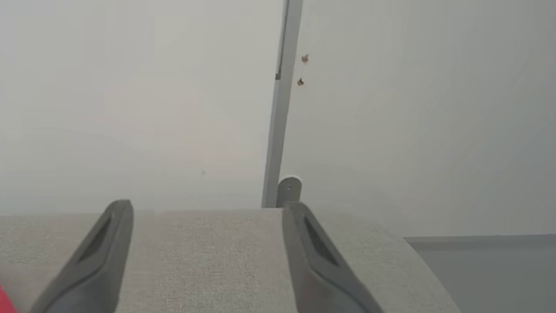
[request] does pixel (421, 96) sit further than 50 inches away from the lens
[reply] no
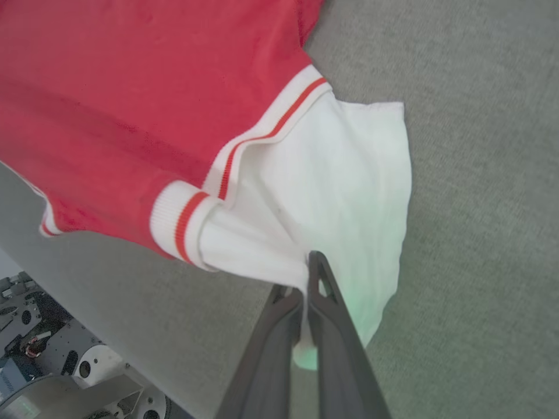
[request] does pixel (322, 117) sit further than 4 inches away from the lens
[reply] yes
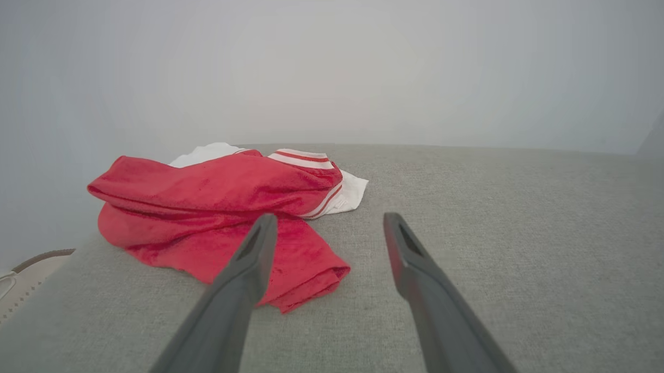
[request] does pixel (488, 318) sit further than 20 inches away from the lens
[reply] no
